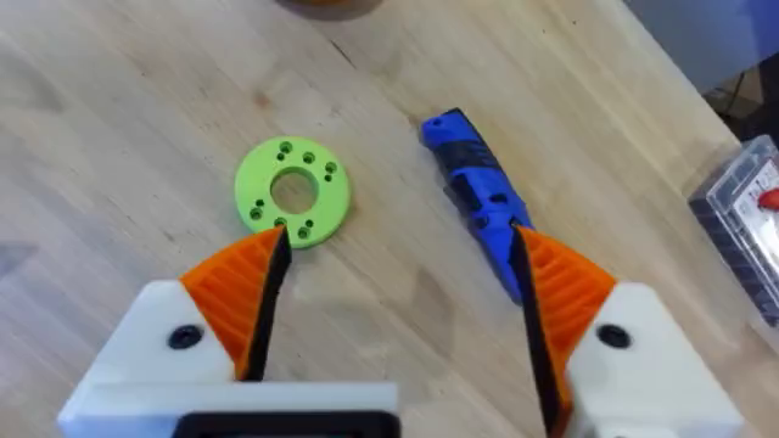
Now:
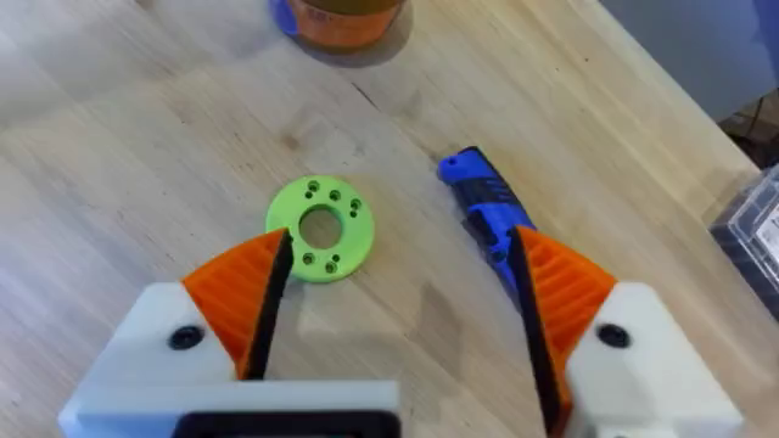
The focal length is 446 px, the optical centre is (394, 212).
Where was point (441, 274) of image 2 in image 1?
[418, 241]
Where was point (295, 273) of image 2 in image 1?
hidden
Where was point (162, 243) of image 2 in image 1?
[123, 205]
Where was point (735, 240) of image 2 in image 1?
[712, 212]
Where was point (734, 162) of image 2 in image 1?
[715, 134]
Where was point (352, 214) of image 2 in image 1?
[327, 178]
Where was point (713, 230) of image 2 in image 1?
[692, 202]
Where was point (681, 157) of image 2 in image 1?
[664, 127]
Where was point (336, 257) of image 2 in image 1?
[309, 222]
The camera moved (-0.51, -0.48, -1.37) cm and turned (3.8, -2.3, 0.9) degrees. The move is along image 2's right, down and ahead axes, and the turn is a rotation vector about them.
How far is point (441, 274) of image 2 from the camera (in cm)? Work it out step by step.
In image 1: (418, 241)
Lens distortion: small
Corrected for the turn = (418, 241) rotated by (-3.8, 2.3, -0.9) degrees = (437, 270)
Parallax in x = 437 − 441 = -4 px, too small to triangulate
Depth ≈ 40.7 cm
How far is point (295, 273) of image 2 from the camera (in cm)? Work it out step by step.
In image 1: hidden, so can't triangulate
Depth ≈ 35.1 cm
